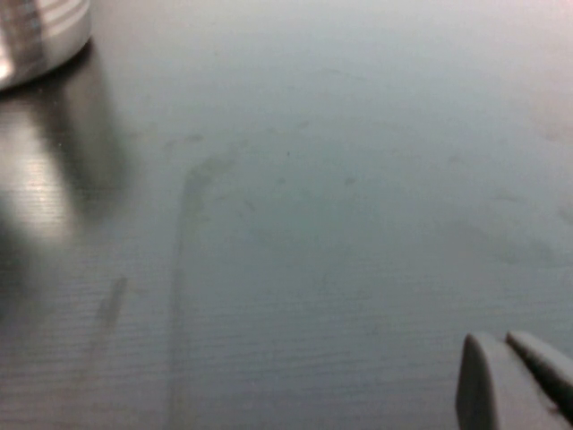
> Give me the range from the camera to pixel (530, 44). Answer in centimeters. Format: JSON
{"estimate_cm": 35.8}
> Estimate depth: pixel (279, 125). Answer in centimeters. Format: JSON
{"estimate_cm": 27.1}
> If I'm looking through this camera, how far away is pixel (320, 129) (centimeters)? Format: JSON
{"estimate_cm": 27.1}
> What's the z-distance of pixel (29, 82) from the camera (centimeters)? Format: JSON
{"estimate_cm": 28.8}
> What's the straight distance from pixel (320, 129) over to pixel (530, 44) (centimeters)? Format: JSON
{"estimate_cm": 18.1}
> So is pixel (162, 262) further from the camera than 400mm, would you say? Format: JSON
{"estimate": false}
